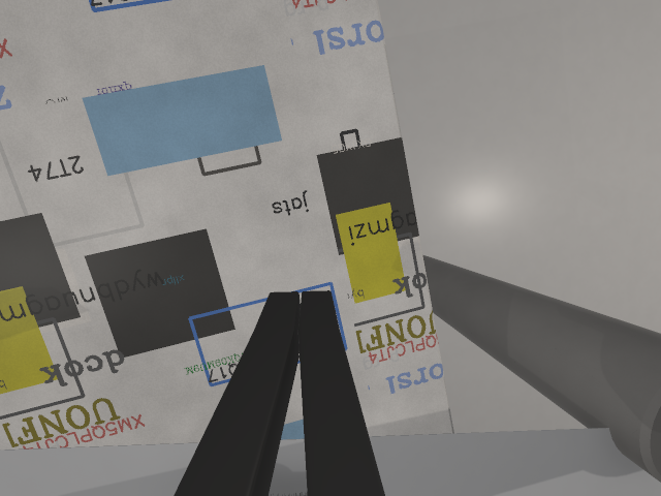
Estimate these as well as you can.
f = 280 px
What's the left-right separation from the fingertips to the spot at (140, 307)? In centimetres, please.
For the spot at (140, 307): 8.8 cm to the left.
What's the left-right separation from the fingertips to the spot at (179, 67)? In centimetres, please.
For the spot at (179, 67): 6.1 cm to the left.
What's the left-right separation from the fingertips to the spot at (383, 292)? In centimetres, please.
For the spot at (383, 292): 4.1 cm to the right.
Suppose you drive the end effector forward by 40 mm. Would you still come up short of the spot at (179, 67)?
Yes.
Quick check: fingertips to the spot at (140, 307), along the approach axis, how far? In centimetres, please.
The spot at (140, 307) is 3.6 cm ahead.
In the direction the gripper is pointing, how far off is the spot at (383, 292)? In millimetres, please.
Around 48 mm forward.
